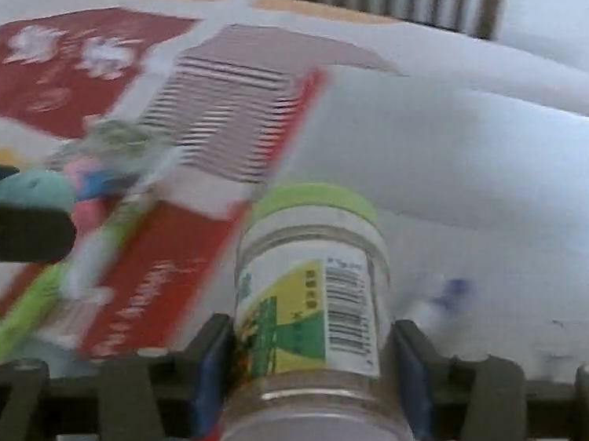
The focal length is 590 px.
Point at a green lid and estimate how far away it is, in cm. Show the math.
Location: (298, 194)
Endpoints: (253, 206), (371, 205)
Size in pixels = √((371 − 253)² + (206 − 205)²) = 118 px
Actual size ≈ 3.1 cm
Distance from the camera = focal length × actual size ÷ size in pixels = 590 × 3.1 ÷ 118 = 15.5 cm
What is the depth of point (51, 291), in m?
0.343
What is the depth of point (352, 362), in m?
0.111
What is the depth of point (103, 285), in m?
0.351
